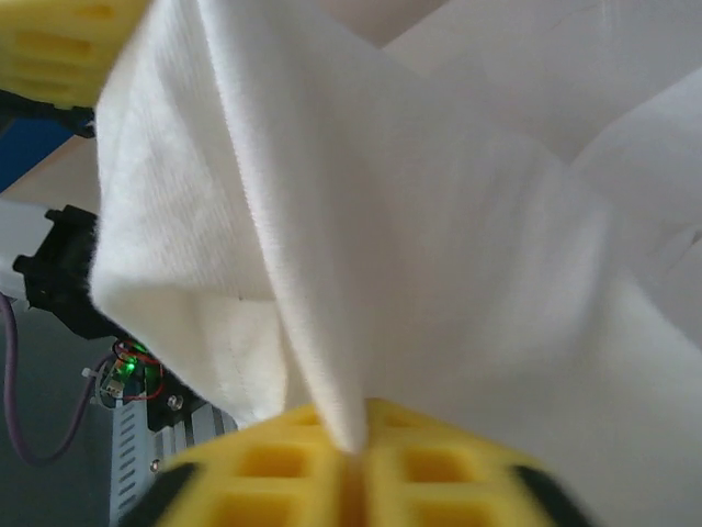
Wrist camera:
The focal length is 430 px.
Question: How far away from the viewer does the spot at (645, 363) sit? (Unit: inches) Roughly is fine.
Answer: 8 inches

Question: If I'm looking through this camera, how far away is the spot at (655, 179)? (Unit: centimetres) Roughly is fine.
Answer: 26 centimetres

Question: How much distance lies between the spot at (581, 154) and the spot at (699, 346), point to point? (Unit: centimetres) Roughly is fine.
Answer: 16 centimetres

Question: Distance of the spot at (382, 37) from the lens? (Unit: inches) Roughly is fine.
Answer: 25 inches

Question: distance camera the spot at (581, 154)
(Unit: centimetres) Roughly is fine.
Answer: 32 centimetres

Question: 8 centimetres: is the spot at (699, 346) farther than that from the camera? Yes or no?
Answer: Yes

